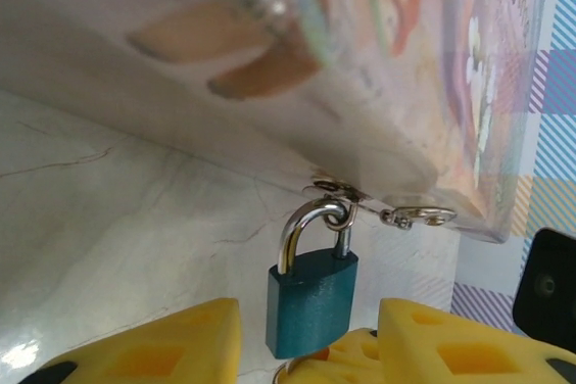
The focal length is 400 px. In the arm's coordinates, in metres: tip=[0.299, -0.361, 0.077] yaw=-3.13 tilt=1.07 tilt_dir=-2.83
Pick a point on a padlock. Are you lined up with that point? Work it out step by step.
Padlock: pixel (313, 300)
Going straight down, the gripper lands at: (282, 310)
Error right in the image ≈ 0.007 m
Error up in the image ≈ 0.000 m
Image right, in the arm's axes = (cos(yaw), sin(yaw)) = (cos(-3.13), sin(-3.13)) = (-1.000, -0.012)
Image up, in the arm's axes = (-sin(yaw), cos(yaw)) = (0.012, -1.000)
Move = error right × image right + error up × image up = 0.007 × (-1.000, -0.012) + 0.000 × (0.012, -1.000) = (-0.007, 0.000) m
Goal = tip + move = (0.299, -0.361) + (-0.007, 0.000) = (0.292, -0.361) m
Length of the move = √((-0.007)² + 0.000²) = 0.007 m
Lined up (within 0.02 m)? 0.007 < 0.02, so yes
